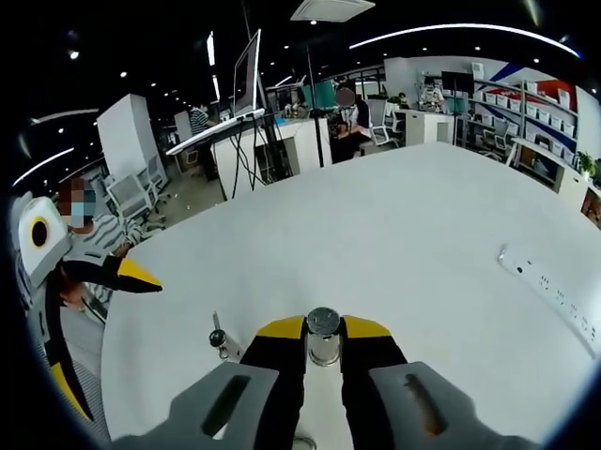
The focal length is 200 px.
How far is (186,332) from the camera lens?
0.542 ft

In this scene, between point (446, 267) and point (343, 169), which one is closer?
point (446, 267)

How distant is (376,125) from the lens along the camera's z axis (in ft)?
6.910

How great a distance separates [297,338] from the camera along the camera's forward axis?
86 mm

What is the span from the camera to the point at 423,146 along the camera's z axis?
2.032ft

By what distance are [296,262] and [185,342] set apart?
0.165 m

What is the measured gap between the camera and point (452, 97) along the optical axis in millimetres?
2494

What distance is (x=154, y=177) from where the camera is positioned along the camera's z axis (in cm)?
262.6

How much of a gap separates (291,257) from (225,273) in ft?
0.293

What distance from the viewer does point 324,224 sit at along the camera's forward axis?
11.58 inches

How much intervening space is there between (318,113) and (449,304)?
168.8 centimetres

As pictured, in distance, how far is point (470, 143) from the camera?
3.192 meters

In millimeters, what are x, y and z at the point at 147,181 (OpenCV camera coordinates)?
(-2669, -782, 2328)

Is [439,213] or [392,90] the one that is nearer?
[439,213]

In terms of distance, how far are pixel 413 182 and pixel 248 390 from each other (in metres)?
0.433

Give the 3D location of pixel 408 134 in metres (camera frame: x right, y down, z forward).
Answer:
(1.622, -1.607, 2.804)

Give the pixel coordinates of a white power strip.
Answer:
(554, 292)

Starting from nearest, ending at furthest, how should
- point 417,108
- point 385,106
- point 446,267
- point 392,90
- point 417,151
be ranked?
point 446,267
point 417,151
point 385,106
point 417,108
point 392,90
